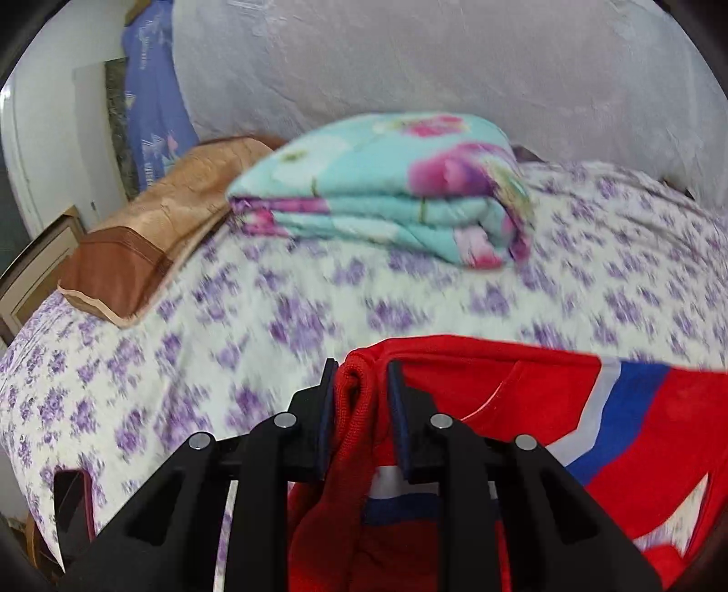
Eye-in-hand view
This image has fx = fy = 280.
Which is farther from the spot the photo was taken from, the spot at <135, 356> or the spot at <159, 398>?
Answer:
I'd go with the spot at <135, 356>.
How far do you reckon the spot at <246, 122> is from the spot at <159, 398>?
Answer:
Just about 29.8 inches.
The spot at <135, 356> is how far from the spot at <455, 75>?
Answer:
Roughly 30.5 inches in a straight line.
Quick one: depth of the spot at <455, 75>?
Answer:
That's 18.1 inches.
Roughly how far is the spot at <555, 135> from the spot at <138, 350> in the actual scene?
Answer:
Straight line: 34.8 inches.
In terms of distance to the camera, which is greater: the spot at <138, 350> or the spot at <246, 122>?
Answer:
Looks like the spot at <246, 122>.
Depth comparison between the spot at <555, 135> and the spot at <549, 269>: which is farther?
Answer:
the spot at <555, 135>
